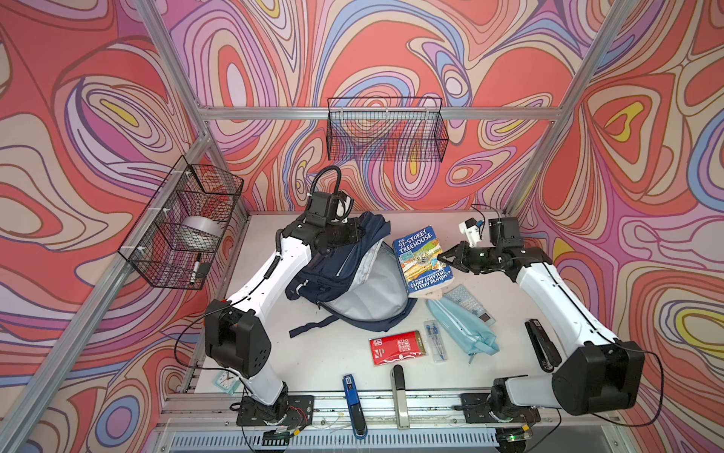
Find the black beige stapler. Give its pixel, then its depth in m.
(399, 387), 0.740 m
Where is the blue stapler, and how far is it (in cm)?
(349, 387), 74.8 cm
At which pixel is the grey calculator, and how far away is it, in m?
(460, 293), 0.966 m
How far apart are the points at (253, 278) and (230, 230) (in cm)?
76.6
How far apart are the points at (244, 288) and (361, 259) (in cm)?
34.8
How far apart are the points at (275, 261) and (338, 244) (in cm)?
26.4
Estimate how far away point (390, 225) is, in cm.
88.2
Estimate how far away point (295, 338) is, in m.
0.88
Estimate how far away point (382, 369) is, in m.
0.82
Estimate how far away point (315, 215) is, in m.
0.64
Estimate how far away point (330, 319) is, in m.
0.91
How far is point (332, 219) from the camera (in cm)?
67.9
